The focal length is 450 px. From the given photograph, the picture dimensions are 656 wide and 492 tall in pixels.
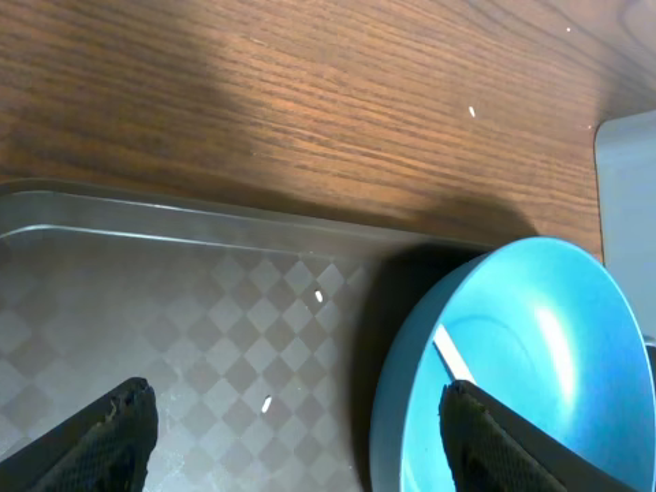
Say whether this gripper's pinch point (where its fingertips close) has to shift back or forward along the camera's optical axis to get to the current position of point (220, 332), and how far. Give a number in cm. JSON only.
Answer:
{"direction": "forward", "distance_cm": 9.5}

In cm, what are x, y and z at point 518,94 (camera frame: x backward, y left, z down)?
(-32.0, -13.3, -10.6)

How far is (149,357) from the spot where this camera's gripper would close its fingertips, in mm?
102

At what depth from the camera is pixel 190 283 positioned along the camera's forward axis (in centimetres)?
18.4

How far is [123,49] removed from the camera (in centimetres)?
17.8

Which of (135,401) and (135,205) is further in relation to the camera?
(135,205)

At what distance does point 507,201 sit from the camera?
0.304 meters

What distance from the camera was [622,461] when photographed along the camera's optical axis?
0.274 metres

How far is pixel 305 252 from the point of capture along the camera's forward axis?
0.705ft

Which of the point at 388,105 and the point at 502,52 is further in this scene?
the point at 502,52

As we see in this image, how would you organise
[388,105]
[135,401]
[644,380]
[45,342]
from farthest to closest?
[644,380] → [388,105] → [45,342] → [135,401]

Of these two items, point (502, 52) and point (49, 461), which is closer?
point (49, 461)

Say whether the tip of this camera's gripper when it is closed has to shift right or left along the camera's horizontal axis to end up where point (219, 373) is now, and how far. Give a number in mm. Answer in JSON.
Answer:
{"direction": "left", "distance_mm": 39}

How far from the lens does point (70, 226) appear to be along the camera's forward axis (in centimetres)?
16.0

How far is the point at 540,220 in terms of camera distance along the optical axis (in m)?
0.322

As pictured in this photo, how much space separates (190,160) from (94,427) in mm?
139

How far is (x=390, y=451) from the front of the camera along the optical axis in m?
0.185

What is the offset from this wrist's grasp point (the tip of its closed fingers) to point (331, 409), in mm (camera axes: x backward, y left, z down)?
(-121, -9, 45)

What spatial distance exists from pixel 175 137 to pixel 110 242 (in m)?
0.053

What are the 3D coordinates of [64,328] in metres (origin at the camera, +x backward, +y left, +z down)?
(-0.158, 0.098, 0.031)

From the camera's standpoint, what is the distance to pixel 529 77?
329 millimetres

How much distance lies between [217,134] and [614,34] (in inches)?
15.15

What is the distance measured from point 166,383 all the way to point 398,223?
0.146 metres

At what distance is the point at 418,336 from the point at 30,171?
167 mm

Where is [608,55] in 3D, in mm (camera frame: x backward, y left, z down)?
(-392, -238, -163)

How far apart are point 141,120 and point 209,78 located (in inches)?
1.50

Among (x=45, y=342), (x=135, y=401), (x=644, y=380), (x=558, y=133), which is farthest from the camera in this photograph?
(x=558, y=133)
